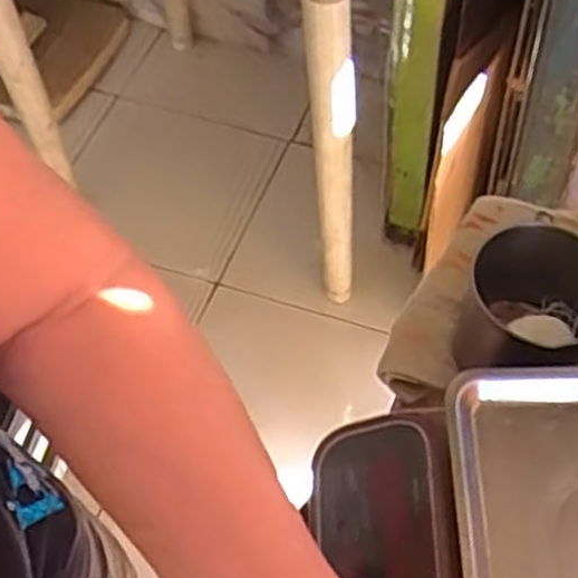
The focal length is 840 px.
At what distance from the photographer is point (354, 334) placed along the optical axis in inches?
60.05

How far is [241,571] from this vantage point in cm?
34.6

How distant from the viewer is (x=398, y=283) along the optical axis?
60.79 inches

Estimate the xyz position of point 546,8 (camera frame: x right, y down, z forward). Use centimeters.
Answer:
(34.3, -36.2, 115.0)

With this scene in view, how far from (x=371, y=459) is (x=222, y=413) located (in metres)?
0.187

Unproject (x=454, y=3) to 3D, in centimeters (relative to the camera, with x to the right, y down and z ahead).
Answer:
(23.9, -39.0, 124.1)

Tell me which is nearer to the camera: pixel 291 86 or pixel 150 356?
pixel 150 356

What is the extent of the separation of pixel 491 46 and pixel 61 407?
1.005m

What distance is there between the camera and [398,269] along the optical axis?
157.0 cm

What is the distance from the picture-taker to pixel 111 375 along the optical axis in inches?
13.98

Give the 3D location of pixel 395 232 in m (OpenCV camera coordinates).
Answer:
(0.206, -0.100, 1.612)

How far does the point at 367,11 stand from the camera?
68.63 inches

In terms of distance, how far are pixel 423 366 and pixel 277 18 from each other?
1.281 m

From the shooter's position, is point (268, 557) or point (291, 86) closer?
point (268, 557)

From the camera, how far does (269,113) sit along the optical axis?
1.798 metres

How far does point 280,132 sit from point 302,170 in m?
0.089

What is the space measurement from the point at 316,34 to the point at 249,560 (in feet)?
3.024

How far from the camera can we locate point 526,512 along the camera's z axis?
0.454 m

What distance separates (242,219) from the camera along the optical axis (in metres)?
1.865

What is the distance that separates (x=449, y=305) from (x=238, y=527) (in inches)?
17.64
